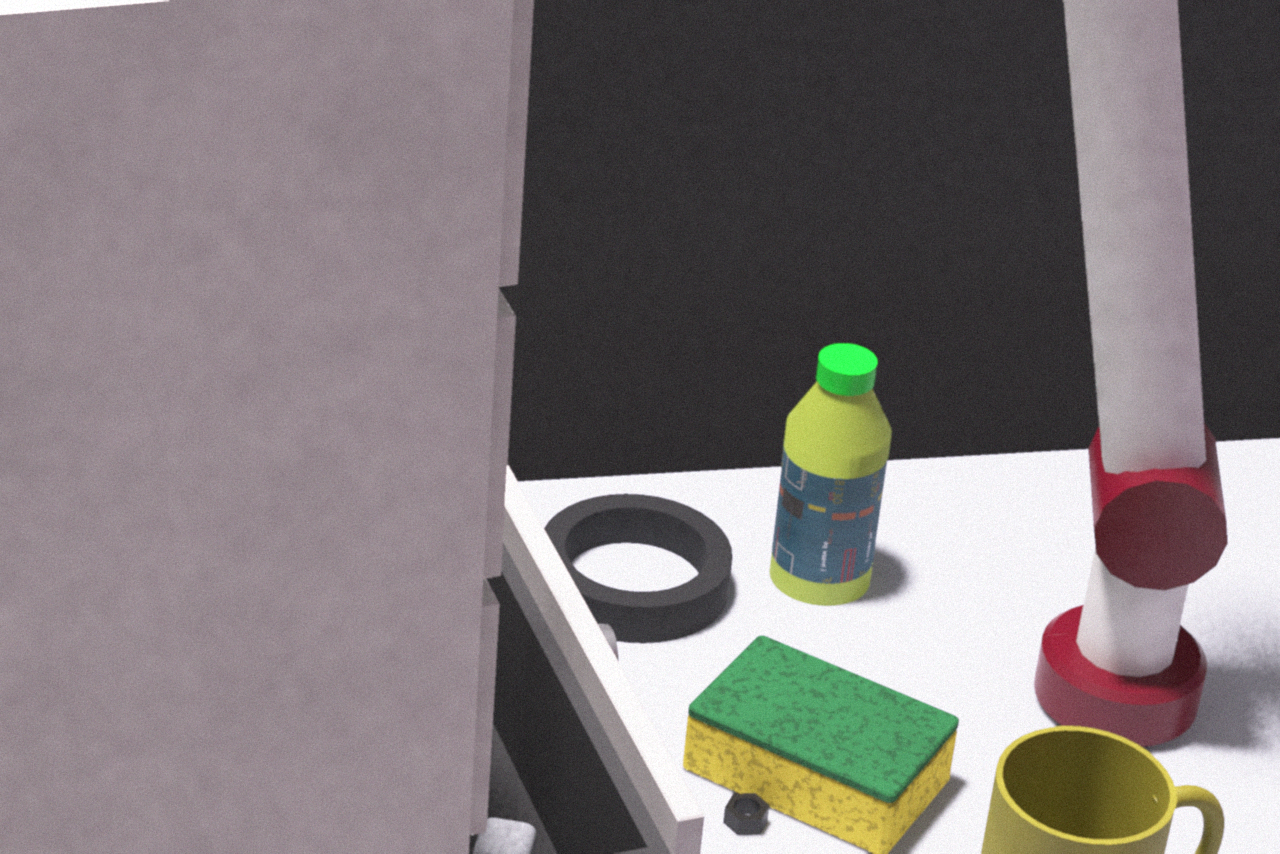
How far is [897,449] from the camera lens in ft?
6.167

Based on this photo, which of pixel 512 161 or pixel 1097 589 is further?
pixel 1097 589

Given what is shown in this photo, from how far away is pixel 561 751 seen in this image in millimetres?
1313

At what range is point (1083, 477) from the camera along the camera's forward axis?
166.2 centimetres

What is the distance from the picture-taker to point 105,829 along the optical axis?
42.29 inches

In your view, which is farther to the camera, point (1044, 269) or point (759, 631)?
point (1044, 269)

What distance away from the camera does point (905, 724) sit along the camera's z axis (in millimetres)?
1396

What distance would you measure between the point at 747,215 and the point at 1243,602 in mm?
394

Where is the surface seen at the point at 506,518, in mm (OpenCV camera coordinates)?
(-64, 44, 1377)

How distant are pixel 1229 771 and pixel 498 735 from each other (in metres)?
0.368

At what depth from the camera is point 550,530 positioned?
153.8 centimetres

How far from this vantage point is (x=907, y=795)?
4.491ft

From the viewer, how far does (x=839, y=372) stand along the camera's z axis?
1475 millimetres

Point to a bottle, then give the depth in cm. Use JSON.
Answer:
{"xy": [831, 483], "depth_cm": 149.6}

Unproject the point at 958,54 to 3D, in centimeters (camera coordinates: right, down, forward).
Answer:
(19.1, -22.3, 172.5)

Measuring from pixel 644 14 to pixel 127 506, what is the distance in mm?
742

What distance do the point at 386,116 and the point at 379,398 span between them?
11.1cm

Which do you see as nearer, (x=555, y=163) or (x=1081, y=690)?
(x=1081, y=690)
